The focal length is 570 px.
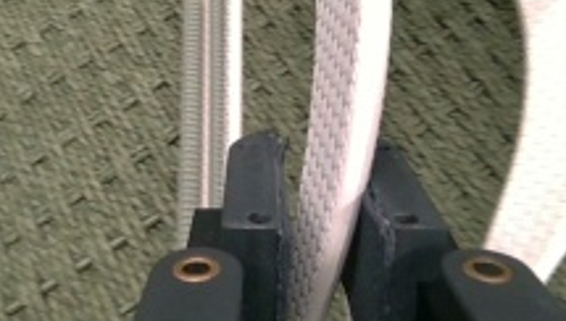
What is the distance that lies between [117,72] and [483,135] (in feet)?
0.45

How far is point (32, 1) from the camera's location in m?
0.23

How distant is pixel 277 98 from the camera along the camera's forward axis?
0.692 feet

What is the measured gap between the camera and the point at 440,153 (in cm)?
19.7

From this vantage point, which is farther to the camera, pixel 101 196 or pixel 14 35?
pixel 14 35

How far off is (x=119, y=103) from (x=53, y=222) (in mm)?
50

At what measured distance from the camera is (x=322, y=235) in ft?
0.29

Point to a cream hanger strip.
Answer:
[343, 30]

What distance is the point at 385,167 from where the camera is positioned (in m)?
0.09

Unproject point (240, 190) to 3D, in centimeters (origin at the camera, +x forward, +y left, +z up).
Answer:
(8.8, 0.7, -0.5)

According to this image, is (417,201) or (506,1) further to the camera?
(506,1)

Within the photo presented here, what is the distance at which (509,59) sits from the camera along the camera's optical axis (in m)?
0.21

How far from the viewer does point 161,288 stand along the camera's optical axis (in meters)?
0.07

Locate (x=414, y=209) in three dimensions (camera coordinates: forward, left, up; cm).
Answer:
(8.2, -1.8, -0.7)

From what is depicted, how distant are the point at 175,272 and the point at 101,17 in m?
0.18

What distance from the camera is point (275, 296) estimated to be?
80 millimetres

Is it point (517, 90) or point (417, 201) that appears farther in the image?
point (517, 90)

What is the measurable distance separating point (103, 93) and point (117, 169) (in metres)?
0.03
